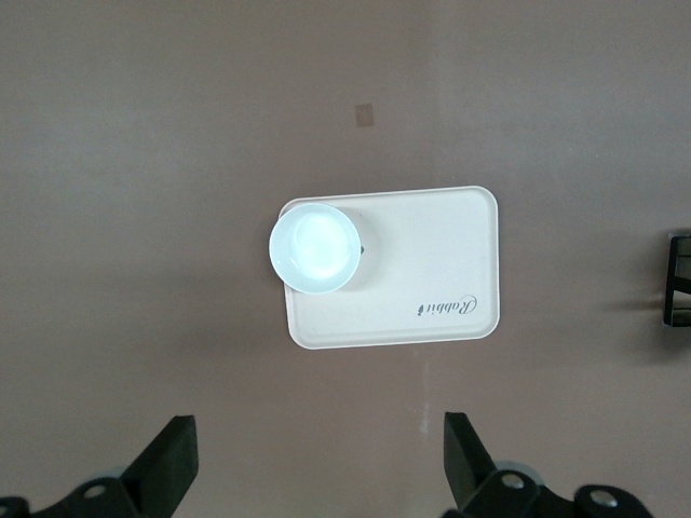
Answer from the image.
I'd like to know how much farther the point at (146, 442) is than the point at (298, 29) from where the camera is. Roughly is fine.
About 0.09 metres.

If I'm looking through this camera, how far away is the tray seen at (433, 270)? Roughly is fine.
I'd estimate 0.60 metres.

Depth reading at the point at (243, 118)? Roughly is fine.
Looks like 0.57 metres.

